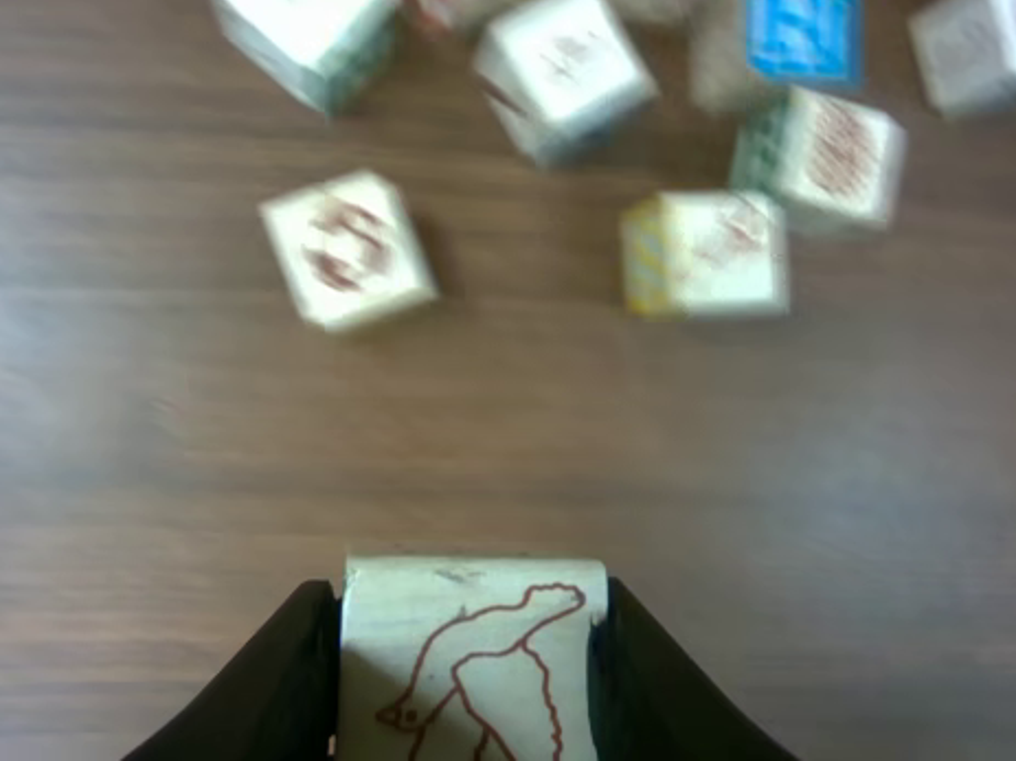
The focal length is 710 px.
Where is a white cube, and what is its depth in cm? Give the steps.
Location: (701, 237)
Endpoints: (624, 254), (786, 254)
Apparent size = 786 - 624 = 162 px
Actual size ≈ 4.4 cm
Distance = focal length × actual size / apparent size = 710 × 4.4 / 162 = 19.3 cm
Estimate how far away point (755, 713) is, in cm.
21.9
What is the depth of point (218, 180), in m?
0.20
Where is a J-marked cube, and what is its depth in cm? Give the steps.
Location: (350, 257)
Endpoints: (286, 275), (411, 228)
Apparent size = √((411 - 286)² + (275 - 228)²) = 134 px
Actual size ≈ 3.3 cm
Distance = focal length × actual size / apparent size = 710 × 3.3 / 134 = 17.5 cm
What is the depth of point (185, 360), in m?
0.20
